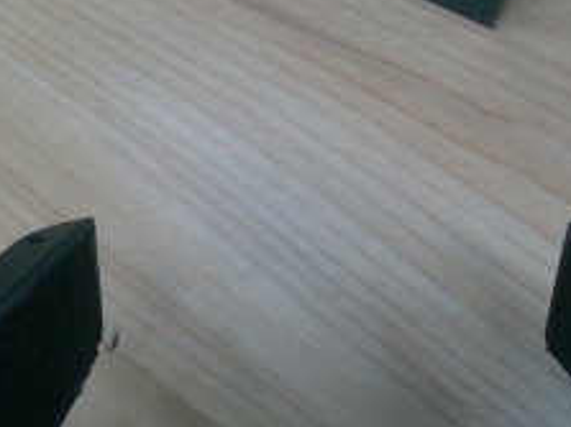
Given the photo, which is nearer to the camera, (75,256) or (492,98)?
(75,256)

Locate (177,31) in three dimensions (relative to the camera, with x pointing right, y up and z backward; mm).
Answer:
(-35, 58, -178)

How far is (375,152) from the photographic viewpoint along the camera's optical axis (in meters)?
0.15

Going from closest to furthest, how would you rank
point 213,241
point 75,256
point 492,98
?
point 75,256, point 213,241, point 492,98

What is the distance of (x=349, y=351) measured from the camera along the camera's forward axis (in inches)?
4.87

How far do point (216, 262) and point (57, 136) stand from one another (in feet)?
0.20

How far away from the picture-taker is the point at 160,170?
0.487 feet

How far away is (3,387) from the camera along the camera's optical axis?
0.06 m

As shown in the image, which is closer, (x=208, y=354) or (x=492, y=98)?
(x=208, y=354)

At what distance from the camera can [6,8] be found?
0.597 feet

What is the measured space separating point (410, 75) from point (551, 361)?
0.09m

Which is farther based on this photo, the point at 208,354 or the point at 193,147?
the point at 193,147

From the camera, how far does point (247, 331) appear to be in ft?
0.41

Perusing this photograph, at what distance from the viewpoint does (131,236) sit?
0.14 m

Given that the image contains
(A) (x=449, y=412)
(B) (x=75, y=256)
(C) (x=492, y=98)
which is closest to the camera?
(B) (x=75, y=256)

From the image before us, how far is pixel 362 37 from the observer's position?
17.9 cm

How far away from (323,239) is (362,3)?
0.09 metres

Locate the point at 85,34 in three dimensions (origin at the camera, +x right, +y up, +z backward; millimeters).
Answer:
(-64, 57, -176)

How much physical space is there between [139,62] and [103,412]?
10.4 centimetres

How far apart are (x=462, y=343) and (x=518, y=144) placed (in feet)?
0.21

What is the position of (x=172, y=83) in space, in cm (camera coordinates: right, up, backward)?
(-3.4, 3.9, -16.6)

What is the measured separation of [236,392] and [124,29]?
122 millimetres

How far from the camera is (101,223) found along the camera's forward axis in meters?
0.14
